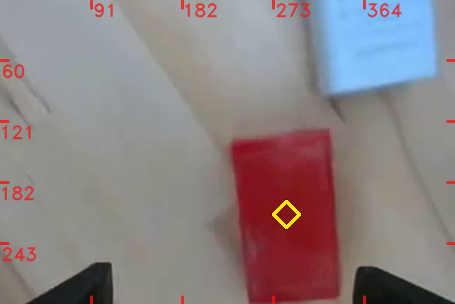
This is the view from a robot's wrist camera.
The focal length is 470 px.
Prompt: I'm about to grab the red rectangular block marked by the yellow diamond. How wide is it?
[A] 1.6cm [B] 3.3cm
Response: B

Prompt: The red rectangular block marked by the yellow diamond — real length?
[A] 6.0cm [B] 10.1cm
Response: A

